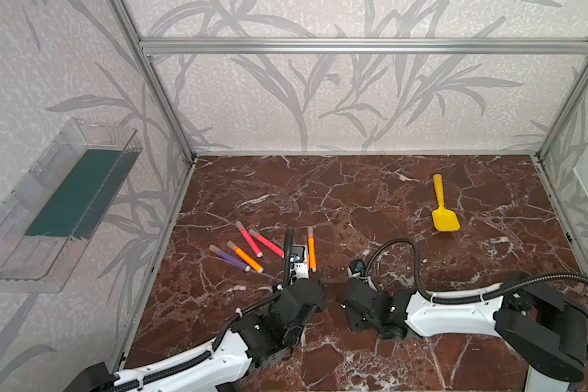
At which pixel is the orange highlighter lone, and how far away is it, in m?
(258, 267), 0.964 m
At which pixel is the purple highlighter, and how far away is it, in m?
(214, 249), 1.001 m
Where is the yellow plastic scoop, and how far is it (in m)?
(444, 219), 1.060 m
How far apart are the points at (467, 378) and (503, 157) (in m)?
0.721
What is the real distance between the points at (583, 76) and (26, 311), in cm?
138.4
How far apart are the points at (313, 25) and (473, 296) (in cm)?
75.4
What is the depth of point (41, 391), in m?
0.689
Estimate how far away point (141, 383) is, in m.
0.458
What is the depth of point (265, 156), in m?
1.244
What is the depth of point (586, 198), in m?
0.878
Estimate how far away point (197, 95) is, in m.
1.103
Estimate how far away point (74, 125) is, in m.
0.770
